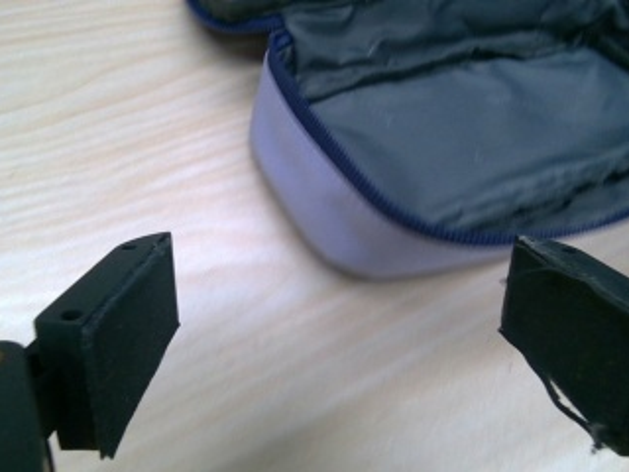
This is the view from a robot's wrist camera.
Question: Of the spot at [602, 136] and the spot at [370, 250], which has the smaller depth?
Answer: spot at [370, 250]

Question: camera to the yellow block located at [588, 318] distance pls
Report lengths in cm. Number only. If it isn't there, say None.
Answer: None

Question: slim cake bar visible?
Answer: nope

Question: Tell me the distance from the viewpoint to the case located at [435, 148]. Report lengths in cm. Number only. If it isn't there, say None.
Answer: 19.6

